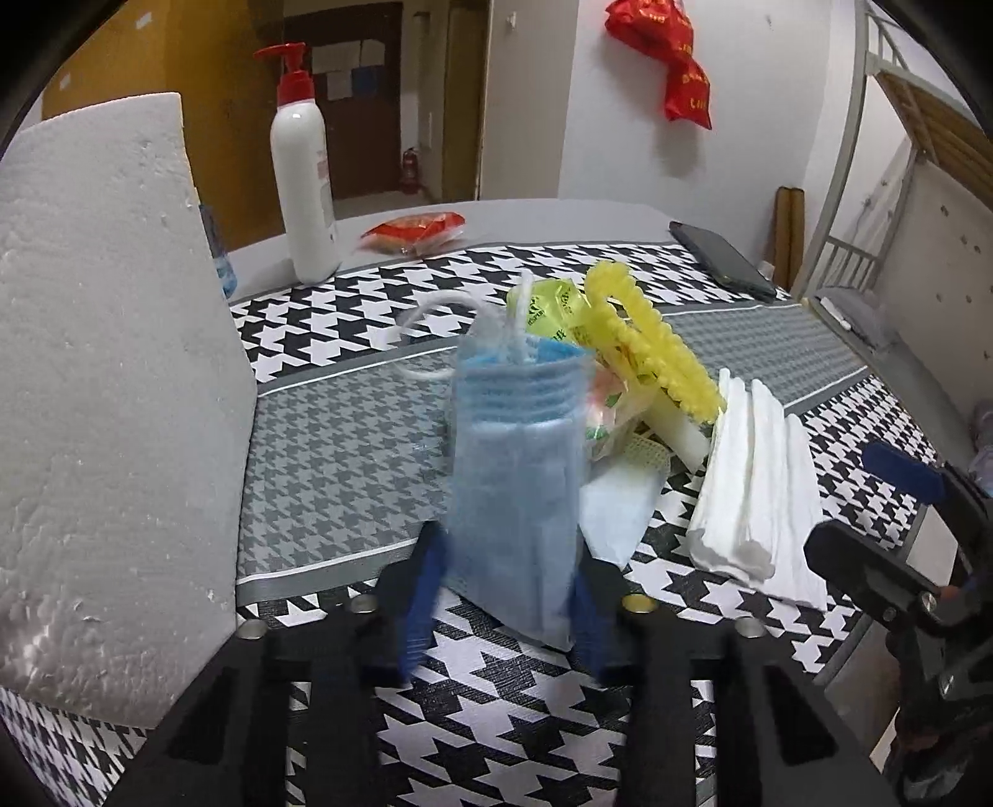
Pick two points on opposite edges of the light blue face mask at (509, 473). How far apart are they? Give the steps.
Actual span ≈ 3.2 cm
Edges: (452, 469), (584, 479)
Apparent span = sqrt((584 - 452)^2 + (479 - 469)^2) = 132 px
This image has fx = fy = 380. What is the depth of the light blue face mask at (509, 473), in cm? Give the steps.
Depth = focal length * actual span / apparent span = 380 * 3.2 / 132 = 9.2 cm
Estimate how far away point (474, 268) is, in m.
0.275
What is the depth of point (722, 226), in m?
1.414
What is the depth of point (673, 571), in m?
0.128
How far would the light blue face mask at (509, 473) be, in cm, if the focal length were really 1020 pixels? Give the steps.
Depth = focal length * actual span / apparent span = 1020 * 3.2 / 132 = 24.7 cm
